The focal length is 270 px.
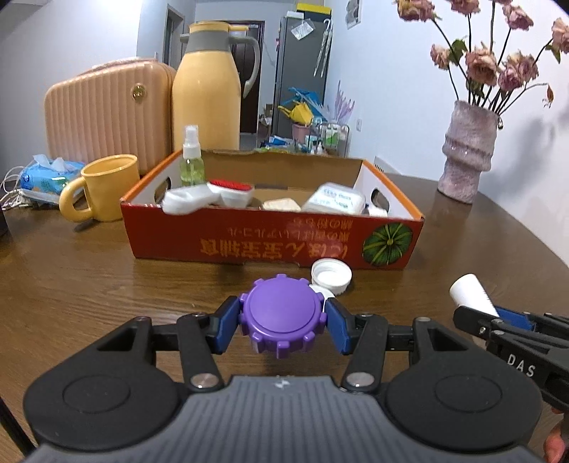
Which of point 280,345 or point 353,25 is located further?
point 353,25

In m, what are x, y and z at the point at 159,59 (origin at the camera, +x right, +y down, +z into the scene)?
(-1.512, -2.158, 2.446)

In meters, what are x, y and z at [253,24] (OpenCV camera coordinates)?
(-0.495, -3.470, 3.292)

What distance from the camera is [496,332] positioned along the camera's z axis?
121 mm

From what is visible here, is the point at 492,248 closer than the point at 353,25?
Yes

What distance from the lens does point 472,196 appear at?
52.9 cm

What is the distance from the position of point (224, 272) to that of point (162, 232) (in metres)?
0.077

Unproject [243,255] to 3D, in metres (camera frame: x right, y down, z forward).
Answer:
(-0.042, 0.019, 0.272)

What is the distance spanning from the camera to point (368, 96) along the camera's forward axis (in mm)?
1556

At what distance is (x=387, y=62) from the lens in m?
1.240

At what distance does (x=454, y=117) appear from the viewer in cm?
48.6

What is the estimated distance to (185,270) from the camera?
266 millimetres

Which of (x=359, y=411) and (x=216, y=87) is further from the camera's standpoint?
(x=216, y=87)

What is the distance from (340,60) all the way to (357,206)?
2.443 meters

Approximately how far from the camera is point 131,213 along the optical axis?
23.7 centimetres

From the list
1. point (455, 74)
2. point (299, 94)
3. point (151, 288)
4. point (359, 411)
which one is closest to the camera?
point (359, 411)

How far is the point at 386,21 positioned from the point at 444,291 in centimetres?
170.9

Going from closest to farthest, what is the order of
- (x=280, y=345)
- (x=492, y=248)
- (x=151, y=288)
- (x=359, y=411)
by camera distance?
(x=359, y=411), (x=280, y=345), (x=151, y=288), (x=492, y=248)

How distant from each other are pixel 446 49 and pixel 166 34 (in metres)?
3.674

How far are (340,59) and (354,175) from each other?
2.309 metres

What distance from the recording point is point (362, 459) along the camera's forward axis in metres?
0.033

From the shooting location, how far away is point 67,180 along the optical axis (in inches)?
13.28

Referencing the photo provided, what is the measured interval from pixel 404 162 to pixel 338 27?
197.1 centimetres
